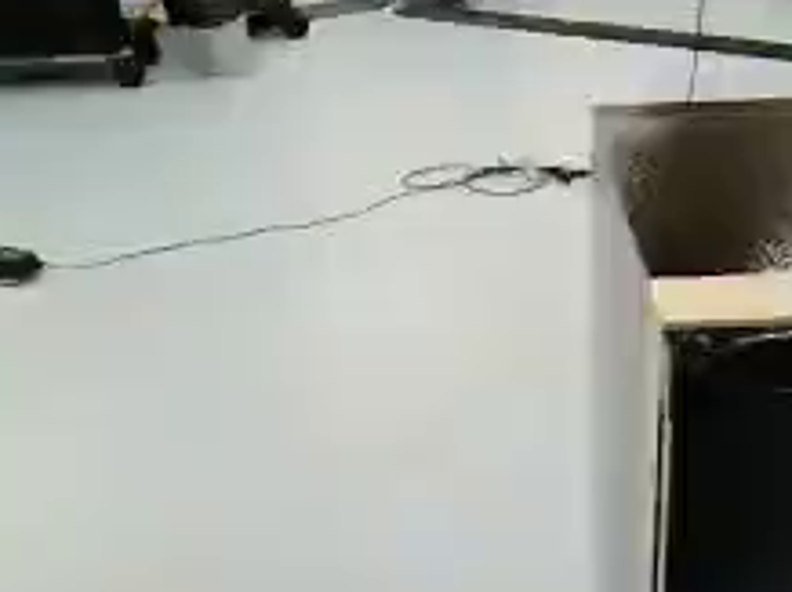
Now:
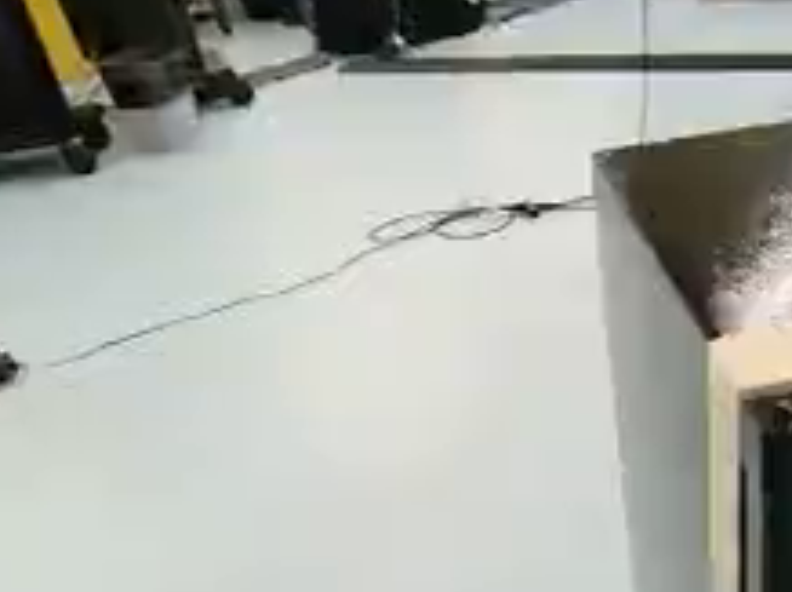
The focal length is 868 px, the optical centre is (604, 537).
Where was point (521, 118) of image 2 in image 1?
[569, 82]
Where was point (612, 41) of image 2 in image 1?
[670, 17]
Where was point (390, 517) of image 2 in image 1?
[383, 454]
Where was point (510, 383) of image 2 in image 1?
[519, 340]
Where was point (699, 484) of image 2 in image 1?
[637, 420]
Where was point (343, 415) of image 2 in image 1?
[351, 351]
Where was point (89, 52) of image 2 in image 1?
out of view
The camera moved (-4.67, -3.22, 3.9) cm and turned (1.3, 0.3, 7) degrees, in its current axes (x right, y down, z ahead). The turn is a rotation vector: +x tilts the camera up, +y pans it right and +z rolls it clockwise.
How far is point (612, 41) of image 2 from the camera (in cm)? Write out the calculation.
In image 1: (670, 17)
Lens distortion: small
With the camera's turn undone = (670, 17) rotated by (-1.3, -0.3, -7) degrees = (603, 40)
Parallax in x = 603 - 612 = -9 px, too small to triangulate
Depth by eye ≈ 485.9 cm
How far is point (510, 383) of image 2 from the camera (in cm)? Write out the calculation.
In image 1: (519, 340)
Lens distortion: small
With the camera's turn undone = (519, 340) rotated by (-1.3, -0.3, -7) degrees = (493, 372)
Parallax in x = 493 - 510 = -17 px
Pixels from centre = 493 - 604 = -111 px
Depth = (focal length · move right - pixels from centre · move ahead) / parallax = (868 · (-4.67) - (-111) · 3.9) / (-17) = (-4053.56 - (-432.9)) / (-17) = -3620.66 / (-17) = 213.0 cm
